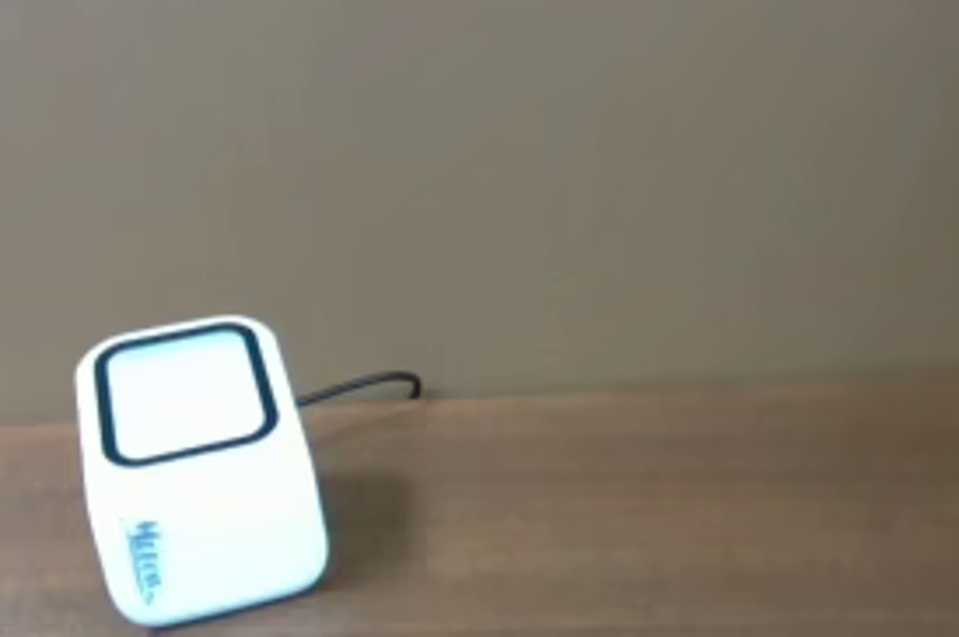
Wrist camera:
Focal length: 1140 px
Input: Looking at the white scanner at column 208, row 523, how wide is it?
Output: Roughly 8.7 cm.
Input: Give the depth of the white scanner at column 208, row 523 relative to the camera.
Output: Roughly 45.0 cm from the viewpoint.
